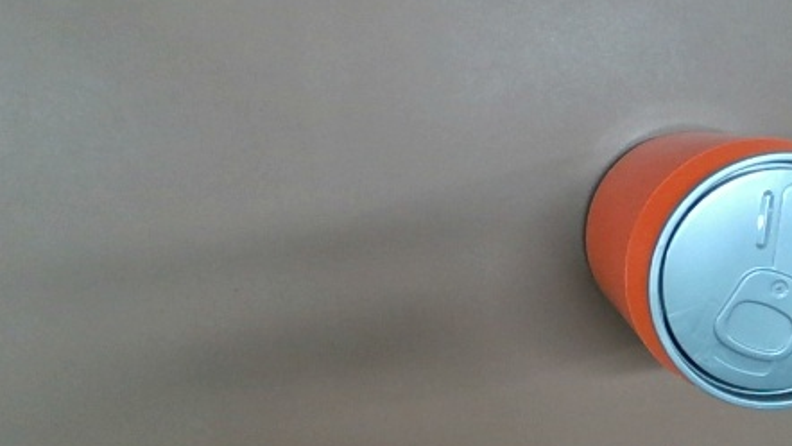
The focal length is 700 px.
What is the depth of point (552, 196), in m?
0.633
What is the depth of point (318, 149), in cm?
62.7
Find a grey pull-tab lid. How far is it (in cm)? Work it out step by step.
Position in the image: (782, 265)
Edges: (780, 154), (780, 405)
Size in pixels = 405 - 154 = 251 px
Physical size ~ 16.3 cm
Depth = focal length * physical size / size in pixels = 700 * 16.3 / 251 = 45.5 cm
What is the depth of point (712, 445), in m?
0.668
